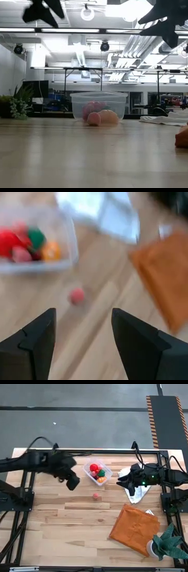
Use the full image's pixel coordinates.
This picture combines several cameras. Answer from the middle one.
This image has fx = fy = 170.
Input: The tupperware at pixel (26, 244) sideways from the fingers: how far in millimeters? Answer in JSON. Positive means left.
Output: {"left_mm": 102}
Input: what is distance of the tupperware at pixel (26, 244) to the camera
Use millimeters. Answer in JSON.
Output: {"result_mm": 340}
